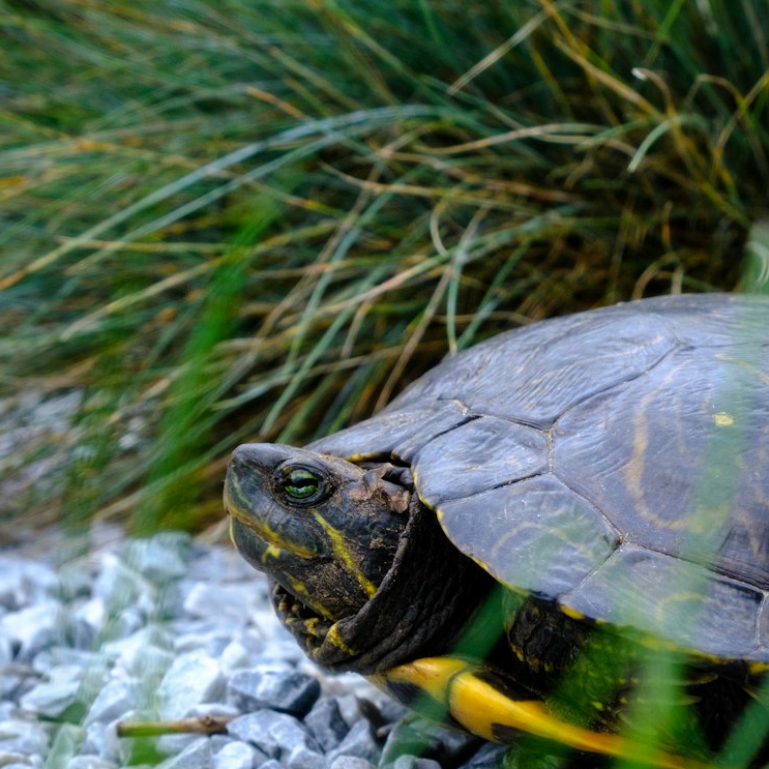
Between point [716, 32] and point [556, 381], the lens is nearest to point [556, 381].
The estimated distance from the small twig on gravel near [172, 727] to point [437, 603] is seventy-five millimetres.
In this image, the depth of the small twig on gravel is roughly four hundred sixty-nine millimetres.
